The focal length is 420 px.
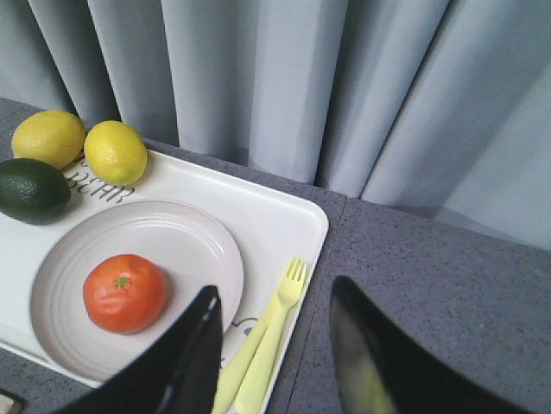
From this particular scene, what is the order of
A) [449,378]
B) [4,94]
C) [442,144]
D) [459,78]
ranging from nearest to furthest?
[449,378] < [459,78] < [442,144] < [4,94]

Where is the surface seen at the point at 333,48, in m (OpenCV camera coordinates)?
(0.054, -0.147, 0.392)

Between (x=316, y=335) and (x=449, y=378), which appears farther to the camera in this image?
(x=316, y=335)

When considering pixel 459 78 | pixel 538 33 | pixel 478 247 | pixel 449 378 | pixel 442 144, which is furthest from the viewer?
pixel 478 247

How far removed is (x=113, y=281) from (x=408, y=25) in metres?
0.327

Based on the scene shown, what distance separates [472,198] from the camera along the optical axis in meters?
0.491

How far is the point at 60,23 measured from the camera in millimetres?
471

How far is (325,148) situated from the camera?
50.3 centimetres

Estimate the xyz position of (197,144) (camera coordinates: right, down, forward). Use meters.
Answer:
(-0.099, -0.079, 0.534)

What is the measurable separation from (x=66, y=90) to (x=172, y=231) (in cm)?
25.2

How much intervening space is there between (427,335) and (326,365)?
0.105m

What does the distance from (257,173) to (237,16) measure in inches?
7.41

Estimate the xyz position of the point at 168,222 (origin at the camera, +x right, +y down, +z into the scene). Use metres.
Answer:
(-0.120, 0.017, 0.479)

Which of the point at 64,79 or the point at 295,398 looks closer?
the point at 295,398

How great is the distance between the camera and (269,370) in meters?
0.370

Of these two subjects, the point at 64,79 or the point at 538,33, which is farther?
the point at 64,79

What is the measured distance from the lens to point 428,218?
507 millimetres

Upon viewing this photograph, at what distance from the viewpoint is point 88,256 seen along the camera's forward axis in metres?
0.448

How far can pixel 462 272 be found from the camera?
1.512 feet

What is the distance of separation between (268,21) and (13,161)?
0.298 m

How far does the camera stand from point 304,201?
0.494 m

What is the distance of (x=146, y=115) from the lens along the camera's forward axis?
1.828 feet

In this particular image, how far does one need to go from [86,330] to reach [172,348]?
0.362m
